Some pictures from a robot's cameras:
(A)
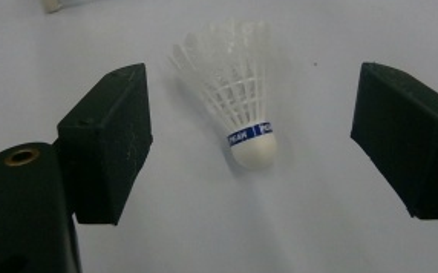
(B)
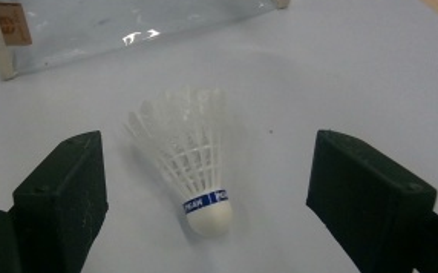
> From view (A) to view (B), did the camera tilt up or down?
up
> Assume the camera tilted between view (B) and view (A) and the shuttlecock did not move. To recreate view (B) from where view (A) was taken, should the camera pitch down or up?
up
